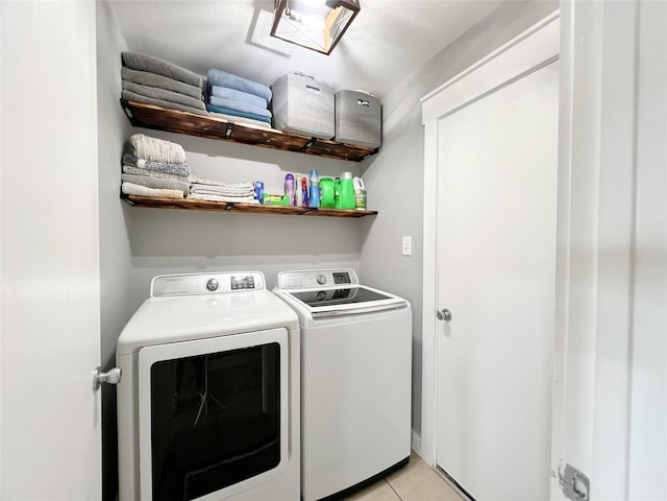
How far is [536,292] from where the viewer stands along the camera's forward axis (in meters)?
1.10

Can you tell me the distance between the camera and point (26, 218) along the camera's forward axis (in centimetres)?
43

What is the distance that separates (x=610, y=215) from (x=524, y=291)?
0.93m

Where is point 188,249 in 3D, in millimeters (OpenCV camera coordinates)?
(-1013, -4, 1815)

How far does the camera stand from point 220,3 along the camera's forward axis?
3.98ft

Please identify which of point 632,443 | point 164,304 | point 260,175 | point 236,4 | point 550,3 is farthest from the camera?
point 260,175

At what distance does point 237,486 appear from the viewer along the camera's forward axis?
1.14 m

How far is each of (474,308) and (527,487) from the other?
0.77 meters

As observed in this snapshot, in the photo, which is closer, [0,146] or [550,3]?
[0,146]

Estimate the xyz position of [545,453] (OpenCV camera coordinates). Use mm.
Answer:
(870, 831, 1068)

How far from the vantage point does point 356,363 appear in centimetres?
138

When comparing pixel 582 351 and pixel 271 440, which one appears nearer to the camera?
pixel 582 351

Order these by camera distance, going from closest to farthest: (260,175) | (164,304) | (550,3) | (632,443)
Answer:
(632,443), (550,3), (164,304), (260,175)

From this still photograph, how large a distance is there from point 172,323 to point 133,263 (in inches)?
32.9

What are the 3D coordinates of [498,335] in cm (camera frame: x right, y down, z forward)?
(79, 40, 124)

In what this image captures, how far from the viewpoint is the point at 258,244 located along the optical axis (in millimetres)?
2012

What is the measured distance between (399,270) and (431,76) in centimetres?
124

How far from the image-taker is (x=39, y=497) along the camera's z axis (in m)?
0.44

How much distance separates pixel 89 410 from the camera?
27.1 inches

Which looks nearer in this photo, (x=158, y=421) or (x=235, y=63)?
(x=158, y=421)

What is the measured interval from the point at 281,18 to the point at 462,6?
86cm

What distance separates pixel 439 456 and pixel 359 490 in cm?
51

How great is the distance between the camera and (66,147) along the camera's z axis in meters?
0.57
